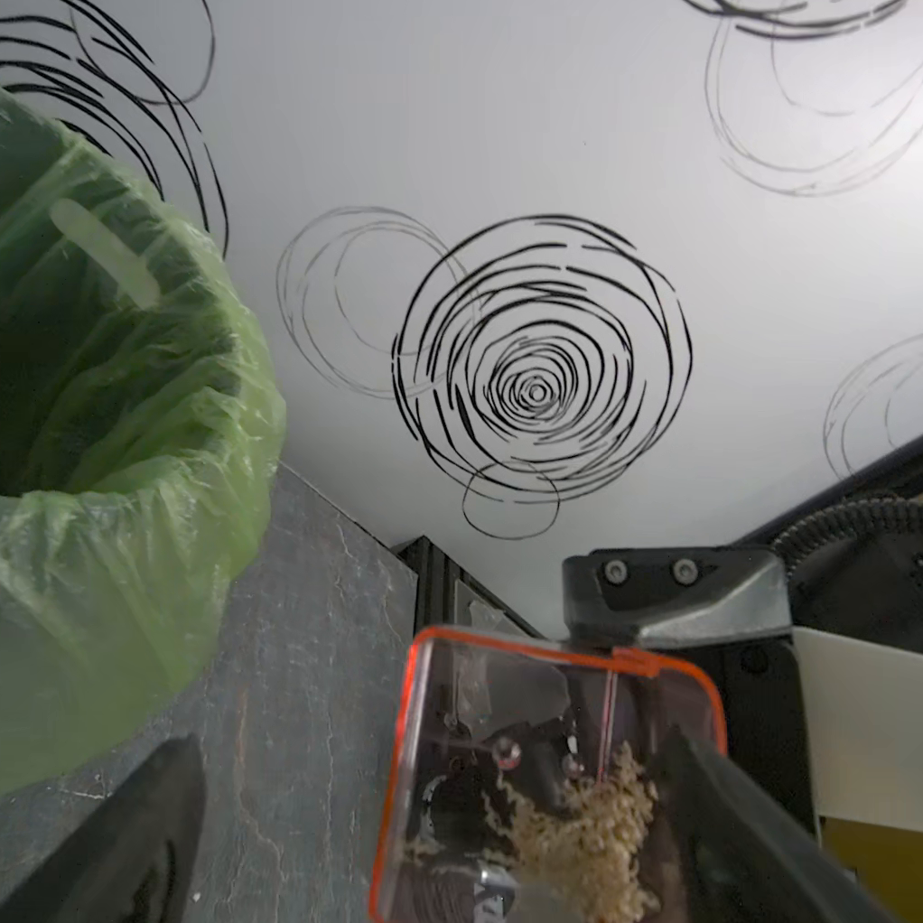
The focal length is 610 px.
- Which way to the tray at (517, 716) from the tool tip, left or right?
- Right, judging by the image.
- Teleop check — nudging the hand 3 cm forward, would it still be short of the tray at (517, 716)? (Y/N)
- N
